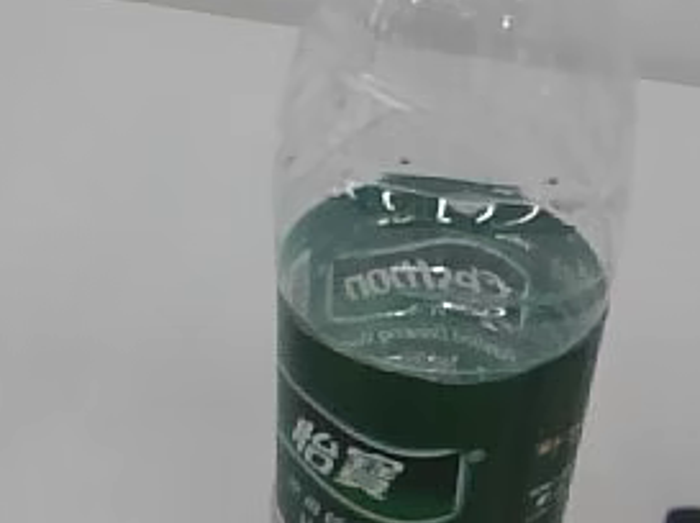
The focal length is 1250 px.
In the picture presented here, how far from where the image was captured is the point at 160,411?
306 mm

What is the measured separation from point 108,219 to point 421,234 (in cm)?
19.7

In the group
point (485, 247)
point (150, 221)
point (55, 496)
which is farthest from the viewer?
point (150, 221)

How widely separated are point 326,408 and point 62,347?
0.434 ft

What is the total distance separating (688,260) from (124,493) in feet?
0.601

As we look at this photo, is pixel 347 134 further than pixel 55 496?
No

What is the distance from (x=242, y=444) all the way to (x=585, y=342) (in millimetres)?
116

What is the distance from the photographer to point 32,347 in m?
0.323

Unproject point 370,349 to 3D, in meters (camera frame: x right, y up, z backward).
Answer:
(0.003, -0.014, -0.200)

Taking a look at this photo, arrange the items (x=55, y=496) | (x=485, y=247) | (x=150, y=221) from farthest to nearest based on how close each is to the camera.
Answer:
(x=150, y=221), (x=55, y=496), (x=485, y=247)

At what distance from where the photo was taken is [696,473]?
0.982 feet

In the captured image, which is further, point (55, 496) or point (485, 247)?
point (55, 496)

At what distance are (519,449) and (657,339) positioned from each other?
0.143 meters

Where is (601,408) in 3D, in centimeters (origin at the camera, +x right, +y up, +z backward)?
(6.3, -3.7, -31.7)

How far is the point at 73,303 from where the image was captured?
33.9cm

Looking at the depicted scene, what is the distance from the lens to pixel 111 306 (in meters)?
0.339

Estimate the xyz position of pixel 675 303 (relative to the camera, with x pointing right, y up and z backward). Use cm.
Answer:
(9.1, -1.2, -35.5)

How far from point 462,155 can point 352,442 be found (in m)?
0.054

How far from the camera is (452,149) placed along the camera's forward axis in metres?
0.190

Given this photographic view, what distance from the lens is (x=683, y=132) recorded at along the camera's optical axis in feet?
1.433

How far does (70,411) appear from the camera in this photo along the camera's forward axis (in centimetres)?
30.4

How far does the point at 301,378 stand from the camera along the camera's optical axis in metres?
0.214

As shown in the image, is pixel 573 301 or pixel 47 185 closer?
pixel 573 301
